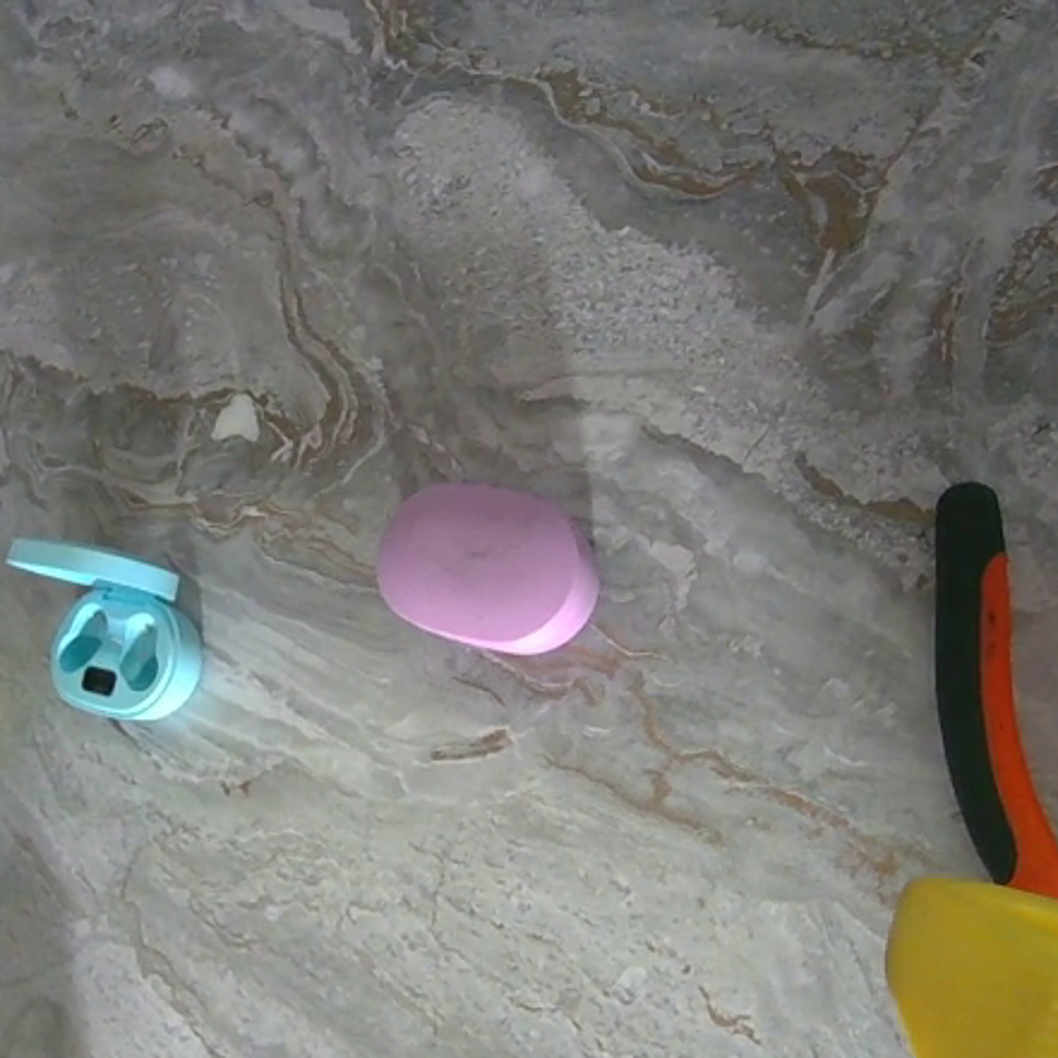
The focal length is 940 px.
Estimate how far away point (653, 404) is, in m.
0.256
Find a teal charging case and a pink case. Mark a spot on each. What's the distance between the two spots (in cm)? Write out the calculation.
Teal charging case: pixel (125, 653), depth ~ 30.6 cm
Pink case: pixel (483, 564), depth ~ 23.7 cm
Gap in the image plane ~ 11.6 cm
Depth gap = 30.6 - 23.7 = 6.9 cm
Total distance = sqrt(gap in the image plane**2 + depth gap**2) = sqrt(11.6**2 + 6.9**2) = 13.5 cm
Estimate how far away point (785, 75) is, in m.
0.261
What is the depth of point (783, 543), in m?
0.230
